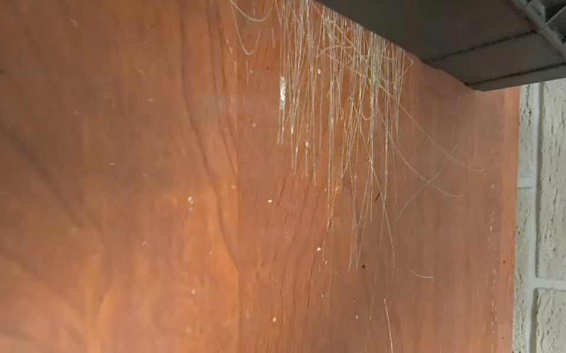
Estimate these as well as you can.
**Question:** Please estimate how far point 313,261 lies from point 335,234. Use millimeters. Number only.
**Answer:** 22

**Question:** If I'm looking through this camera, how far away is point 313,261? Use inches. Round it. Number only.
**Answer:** 9

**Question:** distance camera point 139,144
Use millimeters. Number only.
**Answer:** 173

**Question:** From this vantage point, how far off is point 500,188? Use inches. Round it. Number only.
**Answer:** 15

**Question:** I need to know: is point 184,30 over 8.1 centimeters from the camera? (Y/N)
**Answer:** Y

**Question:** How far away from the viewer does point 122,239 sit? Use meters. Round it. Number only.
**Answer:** 0.16

